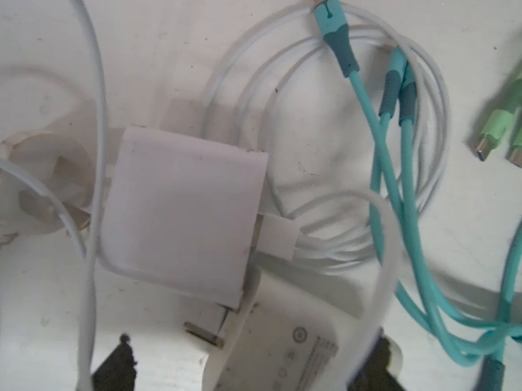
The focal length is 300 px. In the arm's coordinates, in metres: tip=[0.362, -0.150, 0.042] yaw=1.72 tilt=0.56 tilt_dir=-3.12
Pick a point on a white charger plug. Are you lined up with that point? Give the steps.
White charger plug: pixel (274, 371)
Going straight down, the gripper lands at: (233, 345)
Offset right in the picture: about 0.014 m
Offset up in the picture: about -0.008 m
Picture right, in the arm's axes = (cos(yaw), sin(yaw)) = (cos(1.72), sin(1.72)) = (-0.149, 0.989)
Picture up, in the arm's axes = (-sin(yaw), cos(yaw)) = (-0.989, -0.149)
Move = offset right * picture right + offset up * picture up = 0.014 * (-0.149, 0.989) + (-0.008) * (-0.989, -0.149) = (0.006, 0.015) m
Target = tip + move = (0.362, -0.150) + (0.006, 0.015) = (0.368, -0.135) m
Distance to move = sqrt(0.006^2 + 0.015^2) = 0.016 m
Lined up (within 0.02 m)? 0.016 < 0.02, so yes
